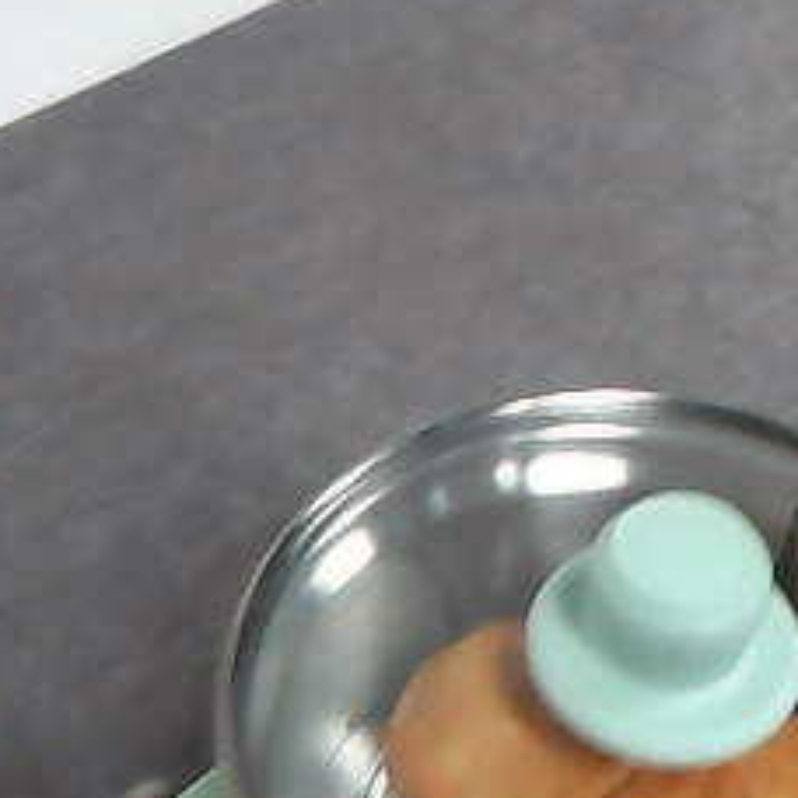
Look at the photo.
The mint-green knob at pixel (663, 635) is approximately 4.5 cm in width.
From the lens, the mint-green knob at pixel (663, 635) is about 26.6 cm away.
